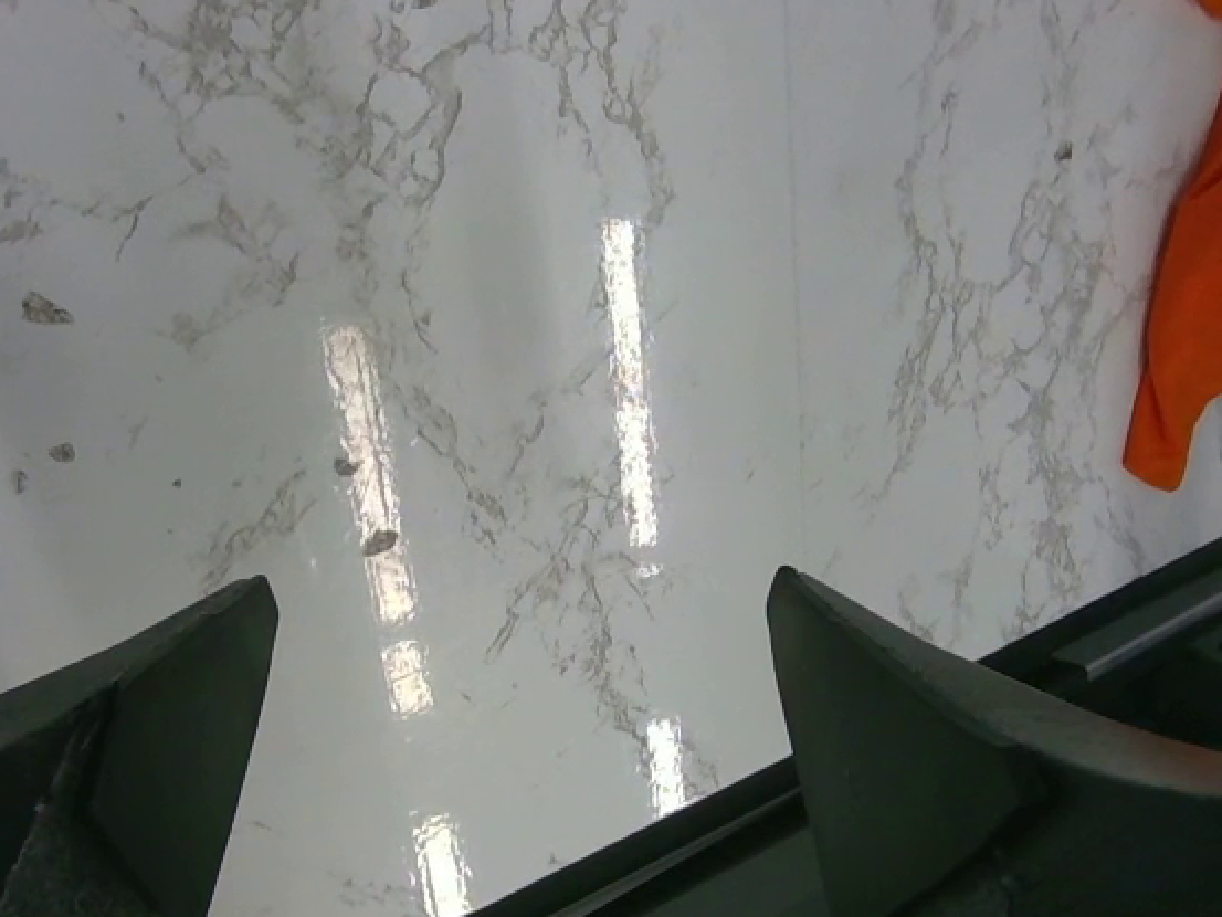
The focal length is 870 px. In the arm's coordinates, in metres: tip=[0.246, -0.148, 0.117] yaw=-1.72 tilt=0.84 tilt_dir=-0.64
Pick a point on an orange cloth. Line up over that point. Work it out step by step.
Orange cloth: at (1181, 381)
Going straight down, the gripper lands at: (340, 502)
Gap right in the picture ≈ 0.426 m
Gap up in the picture ≈ 0.027 m
Picture right, in the arm's axes = (cos(yaw), sin(yaw)) = (cos(-1.72), sin(-1.72)) = (-0.149, -0.989)
Picture up, in the arm's axes = (-sin(yaw), cos(yaw)) = (0.989, -0.149)
Move = gap right × picture right + gap up × picture up = 0.426 × (-0.149, -0.989) + 0.027 × (0.989, -0.149) = (-0.037, -0.425) m
Goal = tip + move = (0.246, -0.148) + (-0.037, -0.425) = (0.209, -0.573) m
Distance to move = √((-0.037)² + (-0.425)²) = 0.427 m
Already lined up (within 0.02 m)? 0.427 ≥ 0.02, so no
